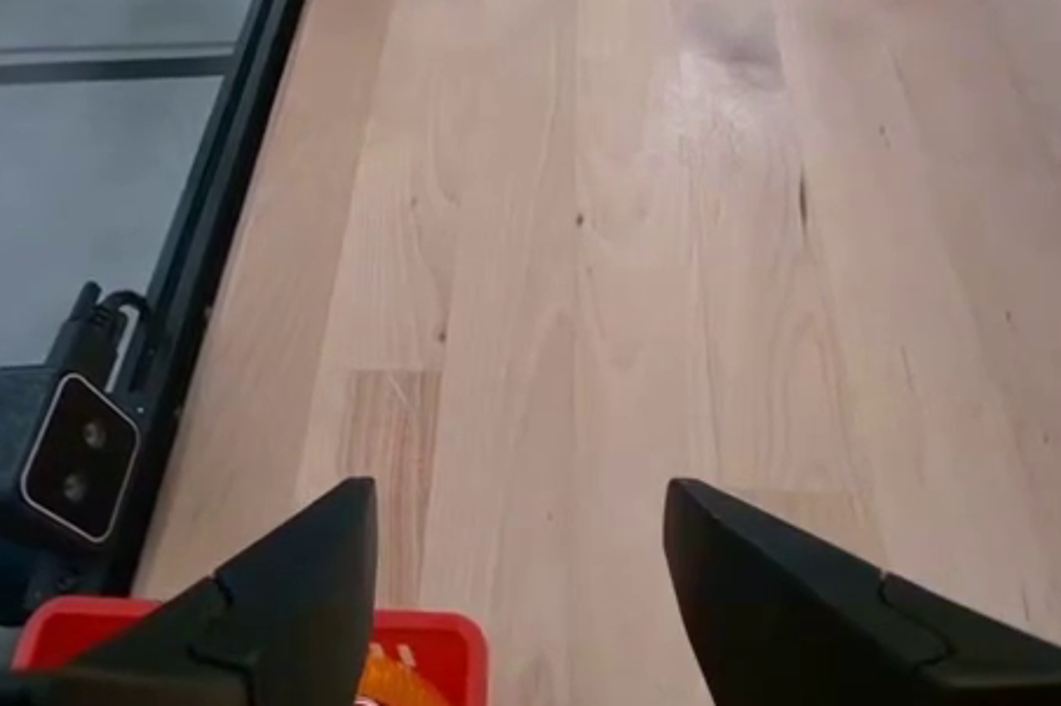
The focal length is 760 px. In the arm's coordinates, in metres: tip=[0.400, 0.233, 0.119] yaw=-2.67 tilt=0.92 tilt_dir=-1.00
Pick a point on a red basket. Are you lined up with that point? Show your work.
Red basket: at (433, 641)
Where the gripper would land if it went straight down: (552, 682)
Offset right in the image ≈ -0.027 m
Offset up in the image ≈ 0.000 m
Image right, in the arm's axes = (cos(yaw), sin(yaw)) = (cos(-2.67), sin(-2.67)) = (-0.891, -0.454)
Image up, in the arm's axes = (-sin(yaw), cos(yaw)) = (0.454, -0.891)
Move = offset right * image right + offset up * image up = -0.027 * (-0.891, -0.454) + 0.000 * (0.454, -0.891) = (0.024, 0.012) m
Goal = tip + move = (0.400, 0.233) + (0.024, 0.012) = (0.424, 0.245) m
Distance to move = sqrt(0.024^2 + 0.012^2) = 0.027 m
Lined up (within 0.02 m)? 0.027 >= 0.02, so no
